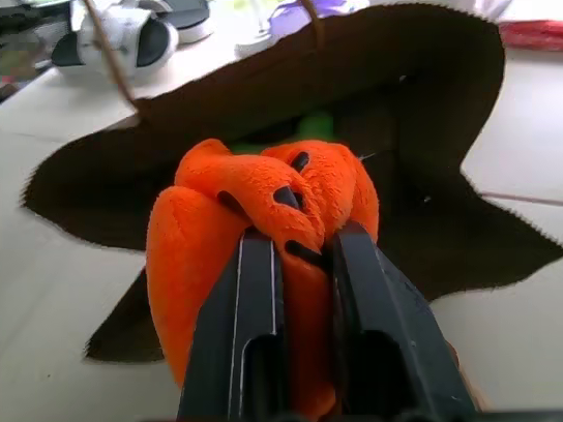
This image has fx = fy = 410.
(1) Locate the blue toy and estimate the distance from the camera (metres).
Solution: There isn't a blue toy in this view.
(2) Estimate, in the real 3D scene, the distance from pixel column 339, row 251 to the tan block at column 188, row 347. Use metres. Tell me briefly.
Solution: This photo doesn't show any tan block.
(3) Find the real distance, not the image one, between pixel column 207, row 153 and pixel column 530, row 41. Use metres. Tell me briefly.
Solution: Just about 0.410 m.
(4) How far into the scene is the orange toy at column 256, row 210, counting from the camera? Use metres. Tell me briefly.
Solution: It's 0.090 m away.
